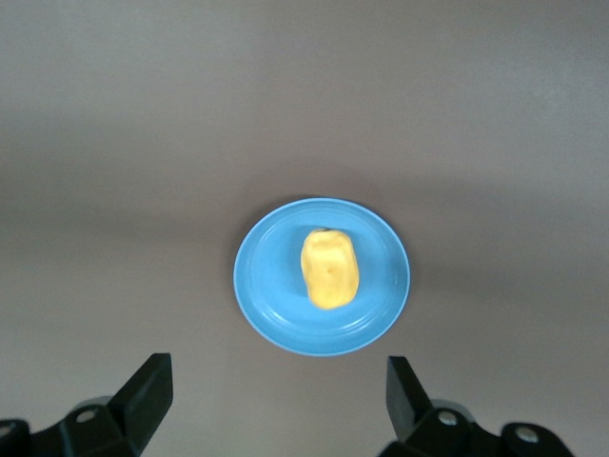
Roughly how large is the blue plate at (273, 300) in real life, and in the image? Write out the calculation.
Real span ≈ 19.7 cm
Opposite edges: (234, 277), (409, 277)
Span in pixels = 409 - 234 = 175 px
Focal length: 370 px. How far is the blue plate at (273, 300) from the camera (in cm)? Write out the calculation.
Depth = focal length × real span / span in pixels = 370 × 19.7 / 175 = 41.7 cm
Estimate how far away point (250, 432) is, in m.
0.523
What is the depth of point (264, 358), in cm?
47.9
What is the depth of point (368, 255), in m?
0.420
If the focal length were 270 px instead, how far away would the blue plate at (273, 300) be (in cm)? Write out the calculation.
Depth = focal length × real span / span in pixels = 270 × 19.7 / 175 = 30.4 cm
